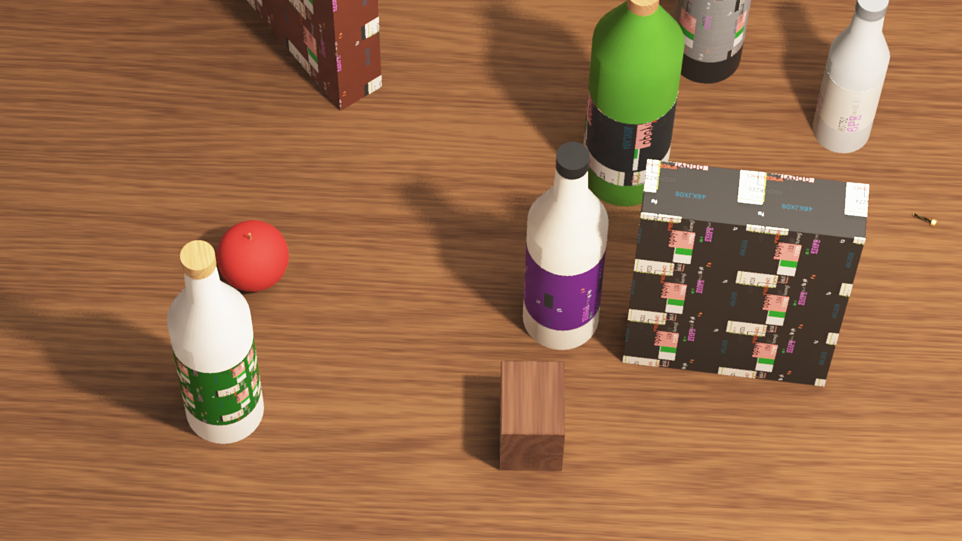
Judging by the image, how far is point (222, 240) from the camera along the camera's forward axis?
2502mm

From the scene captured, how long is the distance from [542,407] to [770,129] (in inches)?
17.65

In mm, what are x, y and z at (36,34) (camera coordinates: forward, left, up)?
(2685, 473, 251)

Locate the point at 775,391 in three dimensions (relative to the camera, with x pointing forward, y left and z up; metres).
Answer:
(2.482, -0.290, -0.119)

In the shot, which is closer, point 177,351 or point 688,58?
point 177,351

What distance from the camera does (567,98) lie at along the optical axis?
265.1 cm

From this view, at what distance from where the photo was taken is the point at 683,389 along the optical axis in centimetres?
248.2

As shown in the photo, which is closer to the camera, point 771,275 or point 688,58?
point 771,275

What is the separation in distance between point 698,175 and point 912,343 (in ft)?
1.226

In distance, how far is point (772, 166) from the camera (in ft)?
8.567

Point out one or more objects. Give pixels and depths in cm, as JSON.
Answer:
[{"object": "block", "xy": [532, 415], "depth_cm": 237.5}]

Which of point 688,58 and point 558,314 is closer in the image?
point 558,314

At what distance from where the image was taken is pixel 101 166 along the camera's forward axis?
2604mm

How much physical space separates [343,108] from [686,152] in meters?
0.361

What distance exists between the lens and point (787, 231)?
2.239 meters

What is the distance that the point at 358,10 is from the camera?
2.512 metres

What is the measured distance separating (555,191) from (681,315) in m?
0.194

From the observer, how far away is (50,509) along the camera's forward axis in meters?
2.413
